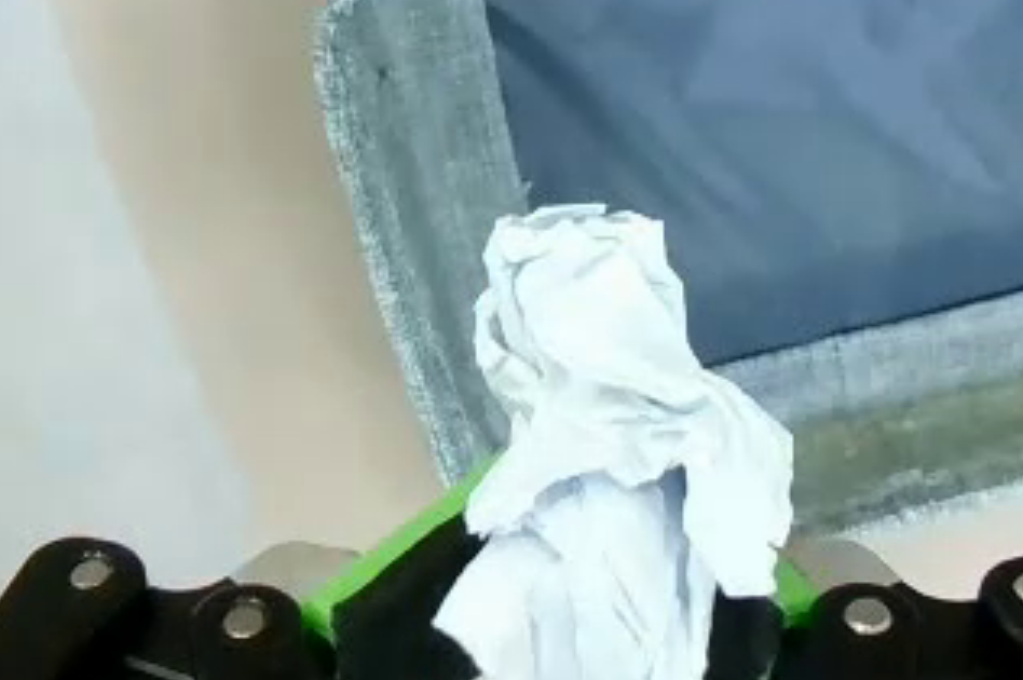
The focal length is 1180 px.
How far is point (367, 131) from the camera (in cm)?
32.8
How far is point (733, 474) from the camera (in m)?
0.121
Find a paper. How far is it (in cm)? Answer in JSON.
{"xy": [632, 500], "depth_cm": 12.2}
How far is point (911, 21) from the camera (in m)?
0.386
